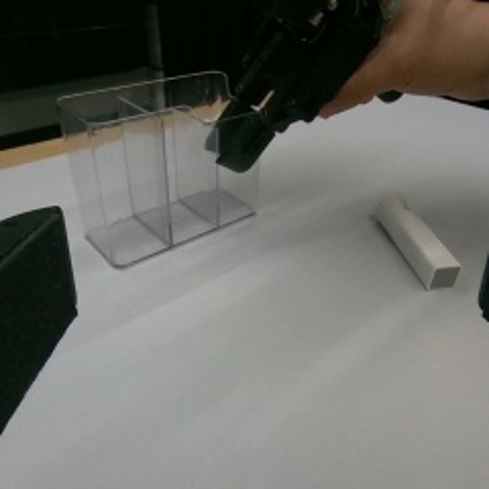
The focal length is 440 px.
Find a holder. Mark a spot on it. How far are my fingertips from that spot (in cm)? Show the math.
Where the fingertips would meet: at (266, 225), depth ~ 10.8 cm
Holder: at (157, 192), depth ~ 29.4 cm
Forward = object depth - fingertip depth = 29.4 - 10.8 = 18.6 cm
Right of the fingertips ~ -6.4 cm
Down from the fingertips ~ -3.0 cm
Distance = sqrt(forward**2 + right**2 + down**2) = sqrt(18.6**2 + (-6.4)**2 + (-3.0)**2) = 19.9 cm
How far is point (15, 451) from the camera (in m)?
0.19
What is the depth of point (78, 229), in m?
0.35
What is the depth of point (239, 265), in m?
0.31
